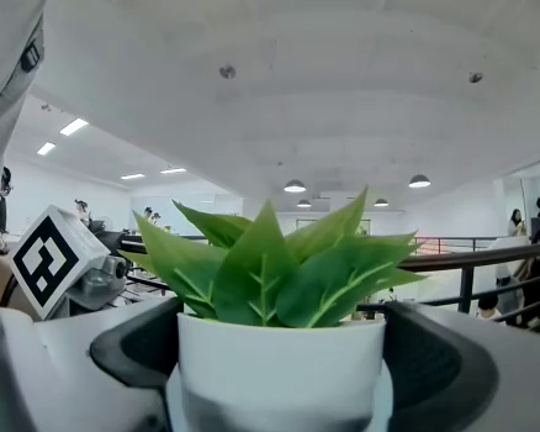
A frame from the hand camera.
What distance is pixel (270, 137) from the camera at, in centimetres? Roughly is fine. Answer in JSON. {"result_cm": 463}
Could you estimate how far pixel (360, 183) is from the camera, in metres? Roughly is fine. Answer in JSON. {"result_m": 6.80}
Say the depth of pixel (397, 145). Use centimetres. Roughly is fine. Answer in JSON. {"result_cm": 416}
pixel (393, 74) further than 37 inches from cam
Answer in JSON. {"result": true}
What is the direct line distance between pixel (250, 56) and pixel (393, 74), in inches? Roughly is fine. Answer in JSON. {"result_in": 90}
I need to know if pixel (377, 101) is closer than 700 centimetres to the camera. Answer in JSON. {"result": true}
